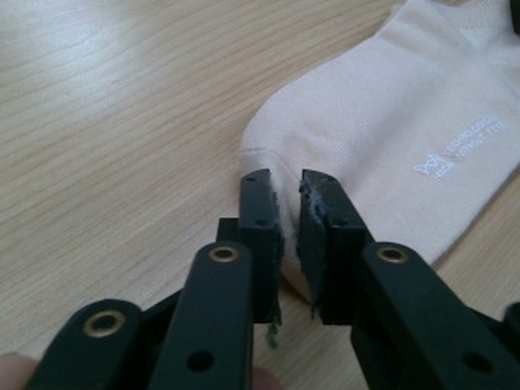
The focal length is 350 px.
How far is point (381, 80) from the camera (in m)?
0.142
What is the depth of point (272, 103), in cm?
12.4
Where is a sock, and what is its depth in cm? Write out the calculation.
Pixel: (416, 117)
Edges: (332, 61), (477, 212)
Span in the image = sqrt((477 - 332)^2 + (212 - 61)^2) = 209 px
Actual span: about 8.1 cm
Distance = focal length * actual span / span in the image = 350 * 8.1 / 209 = 13.6 cm
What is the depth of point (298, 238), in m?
0.094
